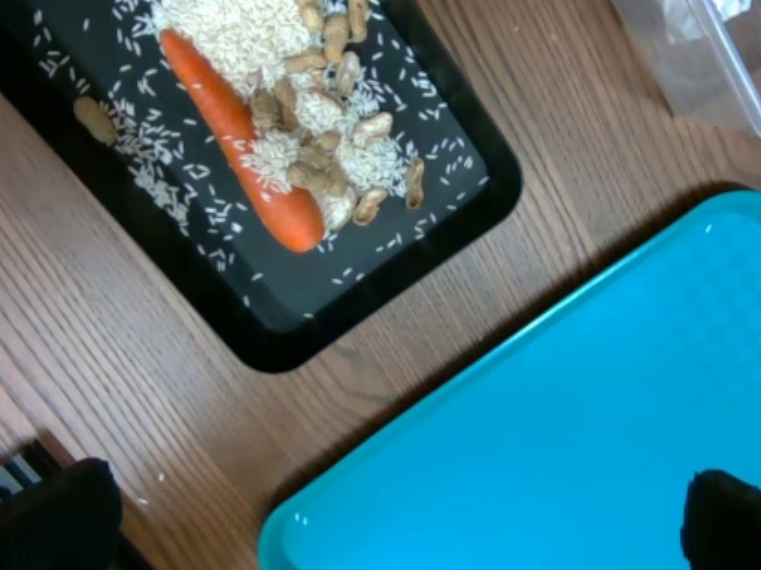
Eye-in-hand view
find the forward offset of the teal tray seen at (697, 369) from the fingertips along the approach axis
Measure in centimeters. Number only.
26.2

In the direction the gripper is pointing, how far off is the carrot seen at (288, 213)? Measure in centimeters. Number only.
23.6

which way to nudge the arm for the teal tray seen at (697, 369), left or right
right

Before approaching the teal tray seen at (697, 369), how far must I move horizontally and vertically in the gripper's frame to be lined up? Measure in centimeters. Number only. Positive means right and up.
[19.8, -15.6]

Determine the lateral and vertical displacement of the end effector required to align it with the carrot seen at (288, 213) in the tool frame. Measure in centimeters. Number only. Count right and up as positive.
[-6.2, -3.7]

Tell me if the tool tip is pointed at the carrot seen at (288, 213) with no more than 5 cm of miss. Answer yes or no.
no

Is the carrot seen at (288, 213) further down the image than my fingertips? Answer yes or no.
no

